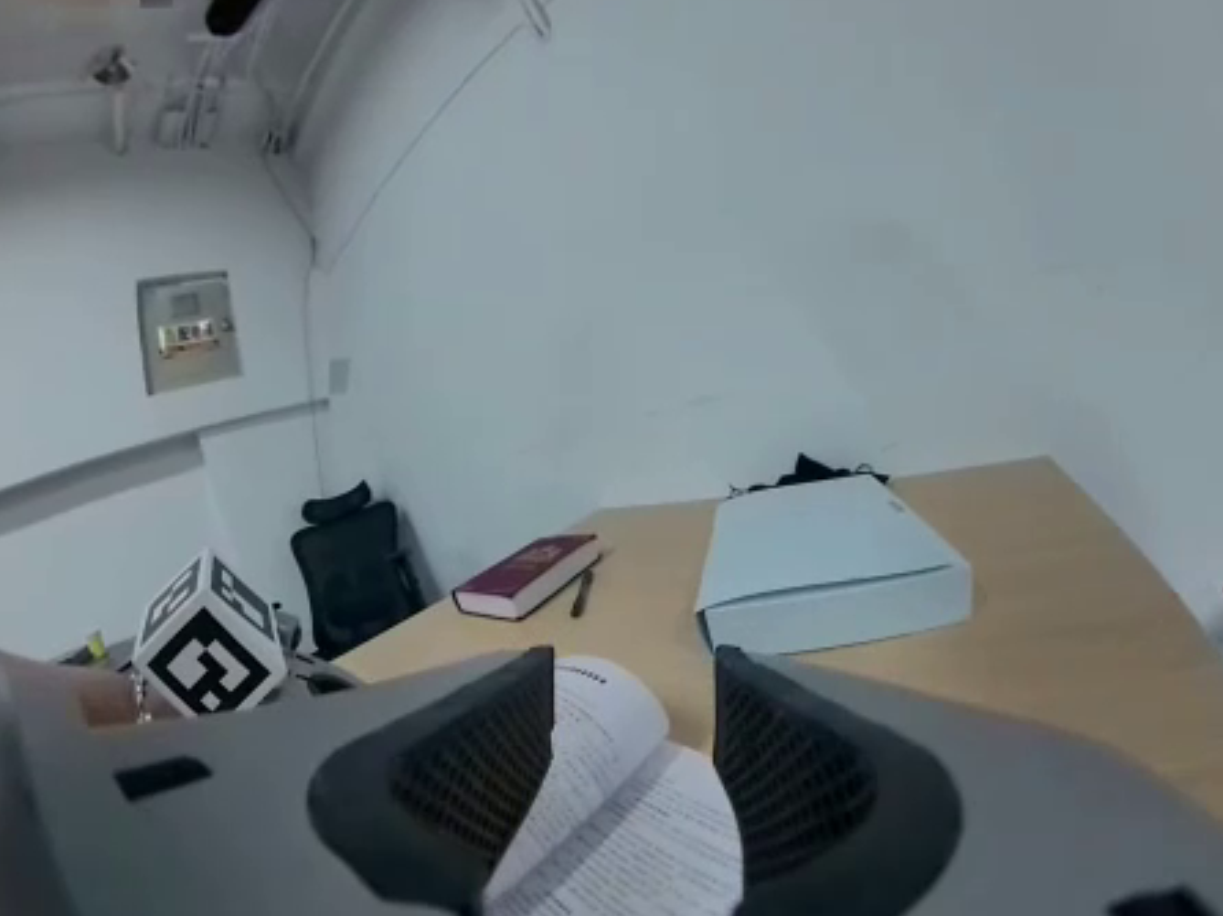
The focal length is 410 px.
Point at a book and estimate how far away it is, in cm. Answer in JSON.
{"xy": [505, 593], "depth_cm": 56.8}
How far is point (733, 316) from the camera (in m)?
0.775
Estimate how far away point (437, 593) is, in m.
1.810
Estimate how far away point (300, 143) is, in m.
1.571
